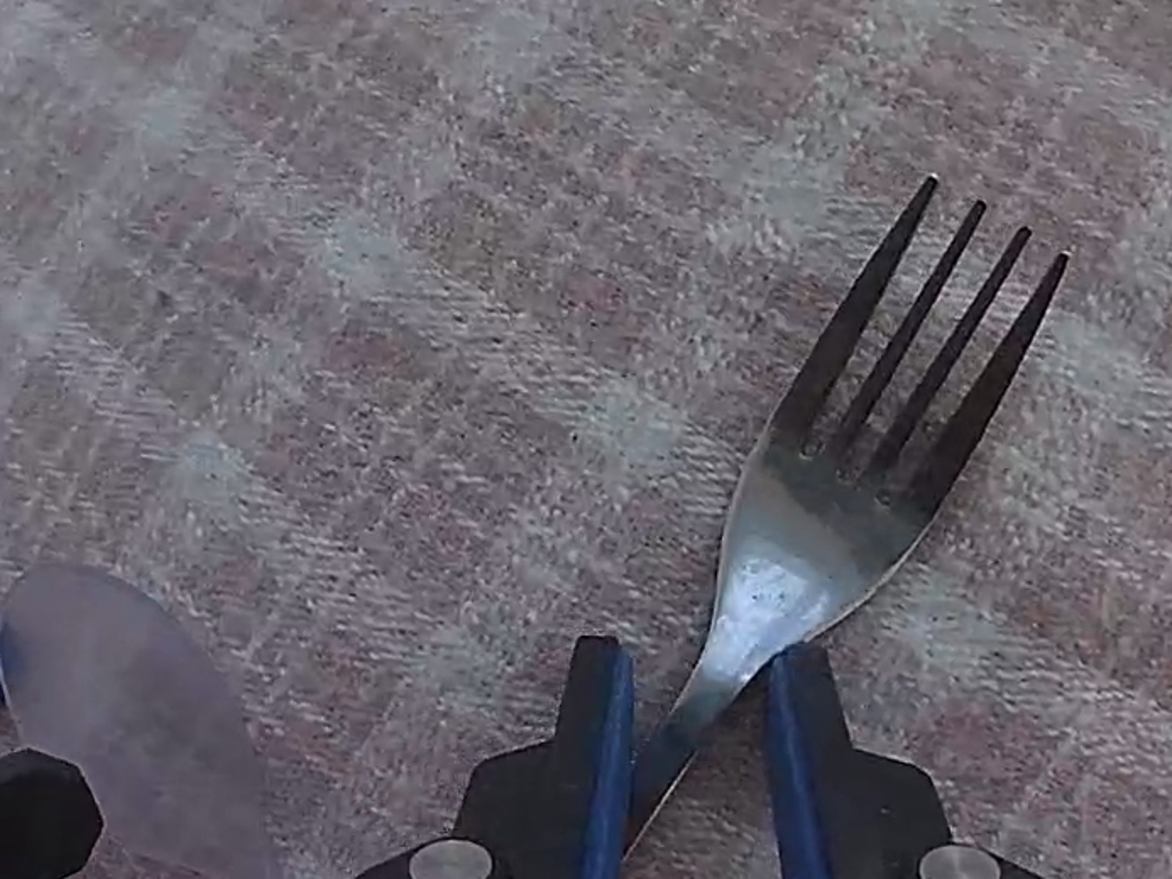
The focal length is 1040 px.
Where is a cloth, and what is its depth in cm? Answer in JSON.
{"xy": [276, 75], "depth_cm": 15.3}
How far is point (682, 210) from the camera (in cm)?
14.0
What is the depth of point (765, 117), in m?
0.142
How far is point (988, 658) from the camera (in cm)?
12.3
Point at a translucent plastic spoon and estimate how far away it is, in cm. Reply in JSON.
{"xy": [107, 685], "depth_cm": 13.4}
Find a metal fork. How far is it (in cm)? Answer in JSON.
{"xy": [831, 509], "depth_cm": 12.9}
